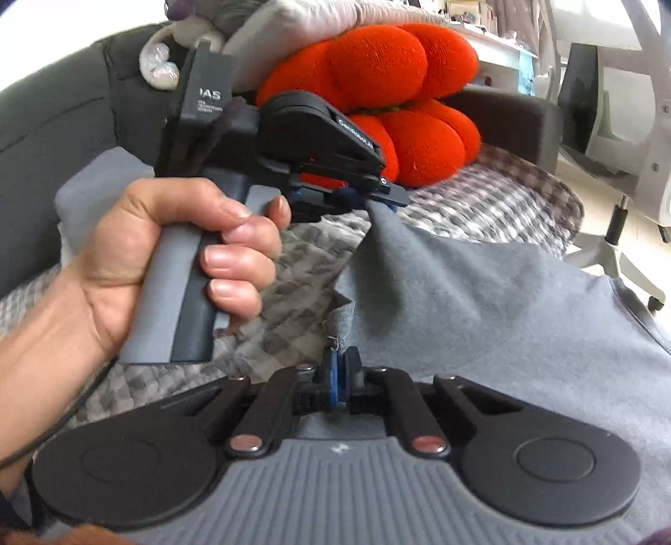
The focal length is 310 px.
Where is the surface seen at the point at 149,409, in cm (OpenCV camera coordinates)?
(-5.0, 3.5, 6.7)

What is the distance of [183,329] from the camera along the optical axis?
13.3 centimetres

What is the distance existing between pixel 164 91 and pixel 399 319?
2.085ft

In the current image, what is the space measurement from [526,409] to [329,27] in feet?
1.541

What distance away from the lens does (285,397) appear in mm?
84

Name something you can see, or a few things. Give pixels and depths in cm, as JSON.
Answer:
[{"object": "grey garment", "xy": [482, 294], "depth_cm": 19.7}]

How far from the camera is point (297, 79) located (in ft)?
1.100

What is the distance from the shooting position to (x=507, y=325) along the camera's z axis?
17.6cm

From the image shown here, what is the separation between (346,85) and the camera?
33.3cm

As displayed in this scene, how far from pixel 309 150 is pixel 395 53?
10.28 inches

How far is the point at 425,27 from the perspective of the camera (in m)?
0.308

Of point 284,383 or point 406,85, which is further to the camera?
point 406,85

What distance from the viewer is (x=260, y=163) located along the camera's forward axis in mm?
156

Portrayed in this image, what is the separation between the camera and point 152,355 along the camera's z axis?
122 millimetres

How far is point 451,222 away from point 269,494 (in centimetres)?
34.5

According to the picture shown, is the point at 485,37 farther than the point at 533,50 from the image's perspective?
No

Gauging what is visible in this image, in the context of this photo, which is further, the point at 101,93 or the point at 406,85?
the point at 101,93

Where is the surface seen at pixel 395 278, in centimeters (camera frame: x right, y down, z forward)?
(3.7, 0.0, 19.5)
